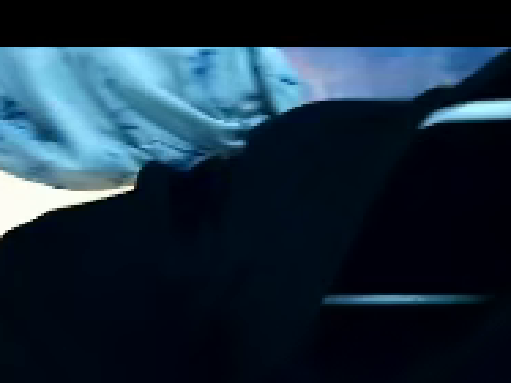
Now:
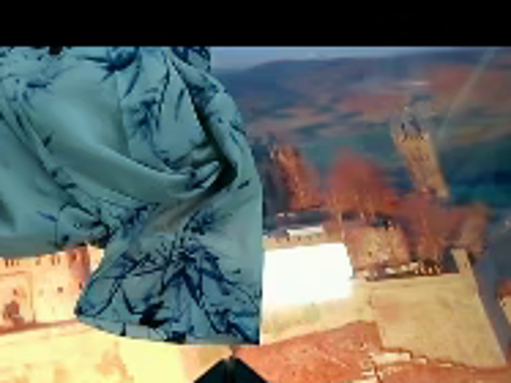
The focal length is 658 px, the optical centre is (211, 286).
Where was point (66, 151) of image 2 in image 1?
[128, 93]
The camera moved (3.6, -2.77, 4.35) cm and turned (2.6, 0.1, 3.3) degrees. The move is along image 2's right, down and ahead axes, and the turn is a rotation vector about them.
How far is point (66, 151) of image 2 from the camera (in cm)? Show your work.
Match in image 1: (128, 93)
Lens distortion: small
Without the rotation = (128, 93) rotated by (-2.6, -0.1, -3.3) degrees = (118, 130)
Shift in x = 118 − 66 = 52 px
Pixels from centre = 118 − 211 = -93 px
Depth = (focal length × move right − pixels from centre × move ahead) / shift = (658 × 3.6 − (-93) × 4.35) / 52 = (2368.8 − (-404.55)) / 52 = 2773.35 / 52 = 53.3 cm
